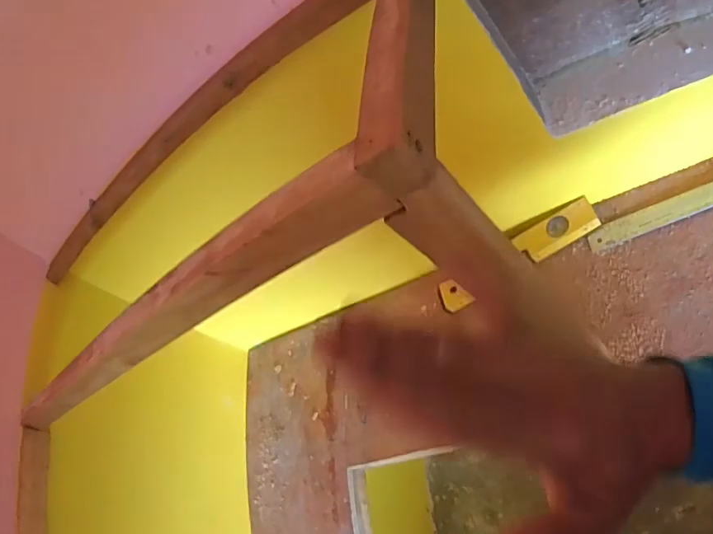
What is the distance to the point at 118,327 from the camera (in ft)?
1.362

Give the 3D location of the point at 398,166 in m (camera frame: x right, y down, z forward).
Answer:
(0.020, -0.049, 0.249)

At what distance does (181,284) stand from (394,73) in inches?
8.05

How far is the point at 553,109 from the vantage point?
2.092 feet

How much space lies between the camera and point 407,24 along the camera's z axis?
0.303 meters

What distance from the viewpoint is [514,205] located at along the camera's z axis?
29.73 inches

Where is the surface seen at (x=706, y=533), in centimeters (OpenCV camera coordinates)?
(80.7, 69.0, 91.4)

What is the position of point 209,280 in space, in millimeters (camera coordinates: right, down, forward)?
(-103, 9, 341)

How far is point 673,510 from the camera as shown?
0.991m

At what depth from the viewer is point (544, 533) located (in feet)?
0.515

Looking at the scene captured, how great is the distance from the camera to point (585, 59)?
648 millimetres

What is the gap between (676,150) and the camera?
0.621 meters

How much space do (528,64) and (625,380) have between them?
0.603 metres

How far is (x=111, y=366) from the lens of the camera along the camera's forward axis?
462 mm

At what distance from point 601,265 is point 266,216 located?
567 mm
